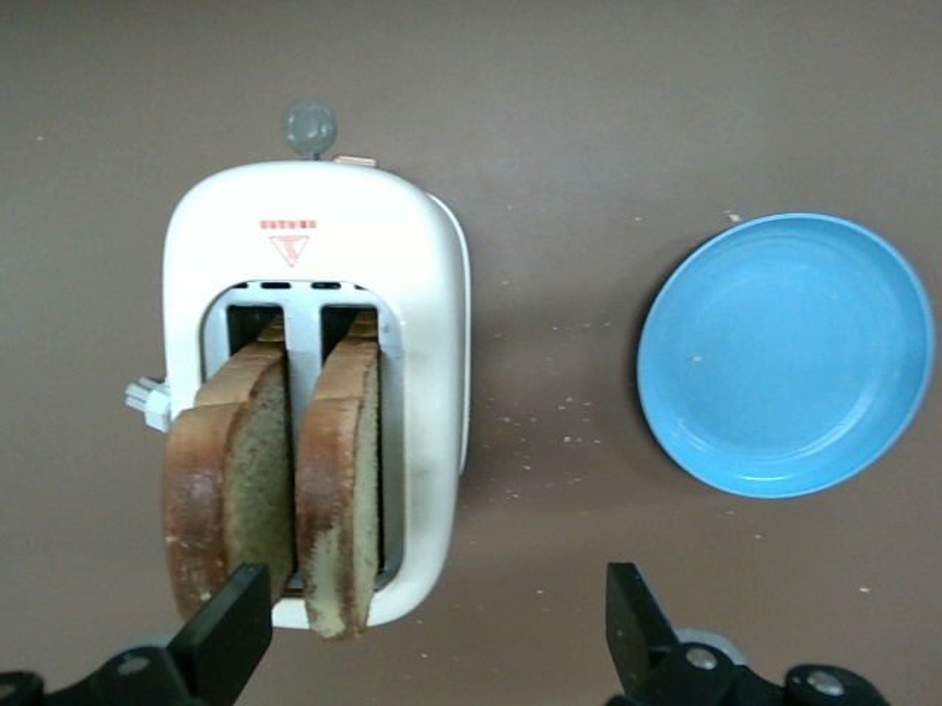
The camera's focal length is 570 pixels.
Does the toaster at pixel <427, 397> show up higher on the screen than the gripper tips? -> yes
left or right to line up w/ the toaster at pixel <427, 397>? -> left
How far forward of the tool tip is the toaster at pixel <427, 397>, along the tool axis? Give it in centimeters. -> 9.1
